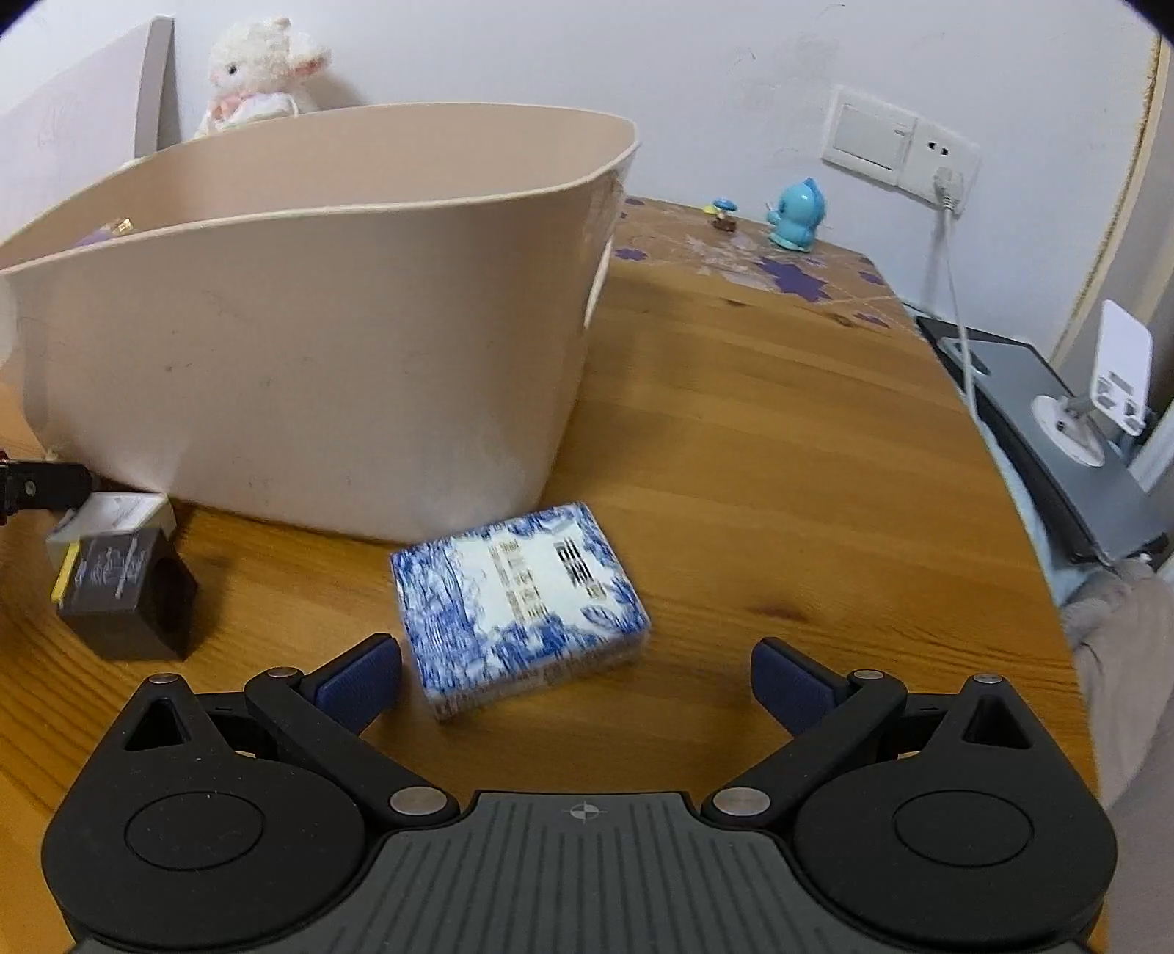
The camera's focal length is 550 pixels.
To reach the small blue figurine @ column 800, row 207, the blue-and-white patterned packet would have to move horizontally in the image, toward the right.
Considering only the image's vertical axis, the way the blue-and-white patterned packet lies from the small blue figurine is down.
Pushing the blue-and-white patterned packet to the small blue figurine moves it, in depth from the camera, farther
